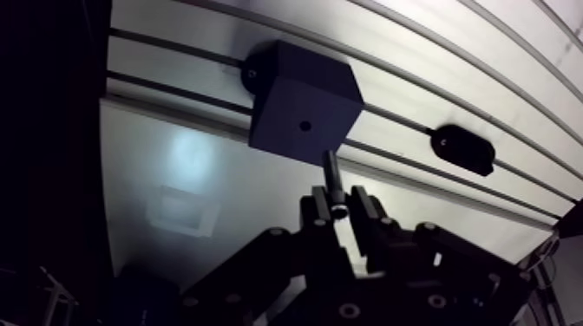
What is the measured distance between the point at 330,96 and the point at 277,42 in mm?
81

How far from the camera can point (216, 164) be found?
0.380 meters

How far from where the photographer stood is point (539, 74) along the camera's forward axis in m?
0.290

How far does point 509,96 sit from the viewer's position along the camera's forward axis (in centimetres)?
31.5

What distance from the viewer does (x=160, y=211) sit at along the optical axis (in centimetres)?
44.3

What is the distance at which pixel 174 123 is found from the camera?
0.340 metres

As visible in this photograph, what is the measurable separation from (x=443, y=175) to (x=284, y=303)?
15.18 inches

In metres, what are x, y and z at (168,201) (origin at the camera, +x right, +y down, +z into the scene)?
(-0.147, 0.047, 0.427)

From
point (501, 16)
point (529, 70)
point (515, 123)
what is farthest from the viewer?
point (515, 123)

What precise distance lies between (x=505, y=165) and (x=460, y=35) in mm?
229

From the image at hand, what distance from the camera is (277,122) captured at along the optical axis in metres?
0.268

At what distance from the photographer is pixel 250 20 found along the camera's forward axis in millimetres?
277

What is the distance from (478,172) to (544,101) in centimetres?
13.2

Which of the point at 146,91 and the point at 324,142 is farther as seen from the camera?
the point at 146,91

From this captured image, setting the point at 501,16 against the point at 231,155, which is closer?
the point at 501,16

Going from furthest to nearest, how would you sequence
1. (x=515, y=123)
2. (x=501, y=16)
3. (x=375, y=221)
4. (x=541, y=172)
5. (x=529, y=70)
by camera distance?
1. (x=541, y=172)
2. (x=515, y=123)
3. (x=529, y=70)
4. (x=501, y=16)
5. (x=375, y=221)

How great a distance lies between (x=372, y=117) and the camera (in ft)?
1.134

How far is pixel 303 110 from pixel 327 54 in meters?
0.075

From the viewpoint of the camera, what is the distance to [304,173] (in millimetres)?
391

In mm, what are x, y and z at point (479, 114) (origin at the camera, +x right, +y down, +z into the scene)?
(239, -63, 342)

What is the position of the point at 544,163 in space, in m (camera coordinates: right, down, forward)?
(0.401, -0.005, 0.385)

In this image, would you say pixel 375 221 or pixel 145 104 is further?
pixel 145 104

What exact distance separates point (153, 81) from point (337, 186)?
0.767ft
